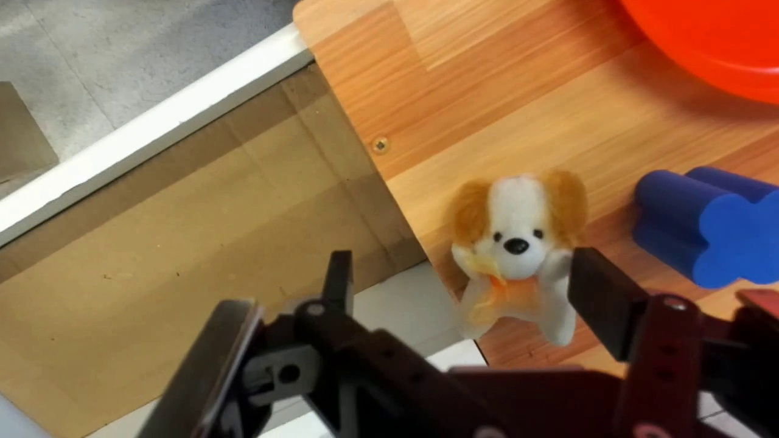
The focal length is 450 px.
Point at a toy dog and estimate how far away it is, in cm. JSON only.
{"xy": [520, 213], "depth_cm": 15.5}
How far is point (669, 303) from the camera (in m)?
0.119
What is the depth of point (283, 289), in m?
0.294
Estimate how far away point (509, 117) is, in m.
0.175
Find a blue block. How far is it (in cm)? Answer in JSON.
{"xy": [707, 227], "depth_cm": 14.7}
